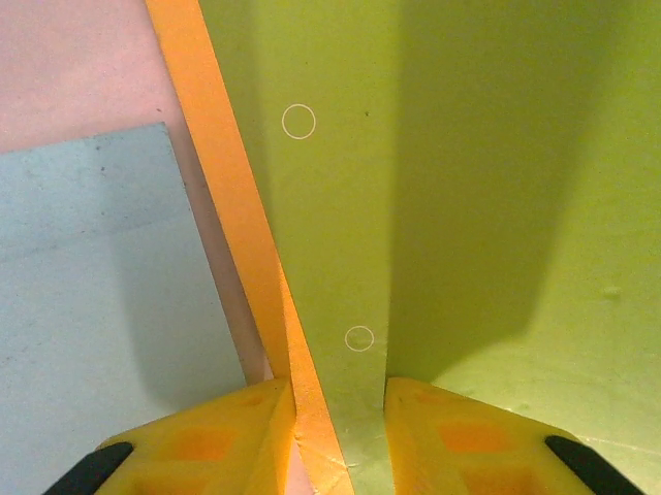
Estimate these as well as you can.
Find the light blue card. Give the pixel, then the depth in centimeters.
column 93, row 268, 7.4 cm
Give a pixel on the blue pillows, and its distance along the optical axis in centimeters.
no blue pillows in view
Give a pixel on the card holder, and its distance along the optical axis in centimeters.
not in frame
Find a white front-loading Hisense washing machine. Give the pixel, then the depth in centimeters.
not in frame
